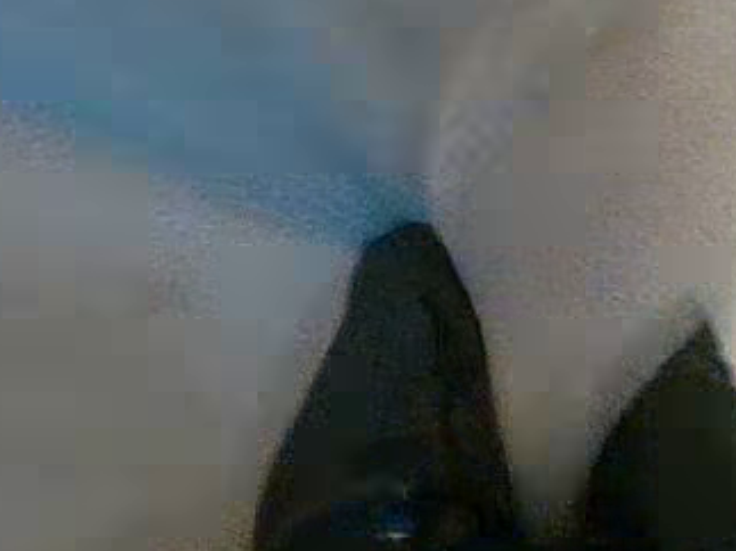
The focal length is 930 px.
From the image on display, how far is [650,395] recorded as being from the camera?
6.4 cm

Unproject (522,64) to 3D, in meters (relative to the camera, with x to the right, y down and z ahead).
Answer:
(0.015, -0.020, 0.085)

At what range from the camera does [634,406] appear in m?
0.064

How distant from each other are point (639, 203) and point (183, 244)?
0.150 feet

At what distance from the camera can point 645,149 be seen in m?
0.075

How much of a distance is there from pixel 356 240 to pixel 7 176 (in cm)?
3.4

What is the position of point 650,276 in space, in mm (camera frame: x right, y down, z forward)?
(21, 0, 69)

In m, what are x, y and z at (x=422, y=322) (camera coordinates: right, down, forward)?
(0.004, 0.003, 0.070)

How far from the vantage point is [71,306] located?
0.299 ft

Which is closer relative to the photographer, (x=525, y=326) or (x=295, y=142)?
(x=525, y=326)

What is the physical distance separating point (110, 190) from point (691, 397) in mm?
59

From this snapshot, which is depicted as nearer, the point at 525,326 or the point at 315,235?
the point at 525,326

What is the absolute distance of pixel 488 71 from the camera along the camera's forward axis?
0.283 ft

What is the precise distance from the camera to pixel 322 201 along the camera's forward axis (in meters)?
0.092

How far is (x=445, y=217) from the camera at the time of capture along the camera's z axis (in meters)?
0.080

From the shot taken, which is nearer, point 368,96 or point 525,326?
point 525,326

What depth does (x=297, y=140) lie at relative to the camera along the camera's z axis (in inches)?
3.62

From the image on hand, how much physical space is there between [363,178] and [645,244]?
0.100 feet

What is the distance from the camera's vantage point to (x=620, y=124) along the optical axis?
7.7cm

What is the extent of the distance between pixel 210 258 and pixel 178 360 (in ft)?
0.034
